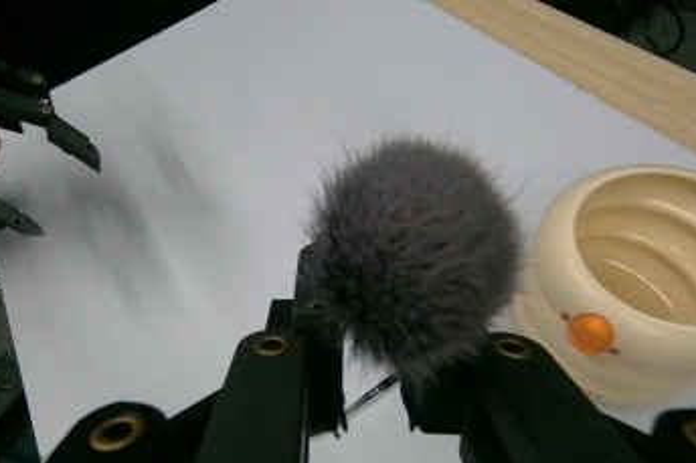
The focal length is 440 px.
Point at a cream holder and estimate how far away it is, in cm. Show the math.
Position in the image: (654, 225)
Edge pixels: (631, 166), (631, 403)
Size in pixels = 403 - 166 = 237 px
Actual size ≈ 11.8 cm
Distance = focal length * actual size / size in pixels = 440 * 11.8 / 237 = 21.9 cm
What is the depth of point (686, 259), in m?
0.23
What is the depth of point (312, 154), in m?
0.38
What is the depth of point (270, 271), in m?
0.33
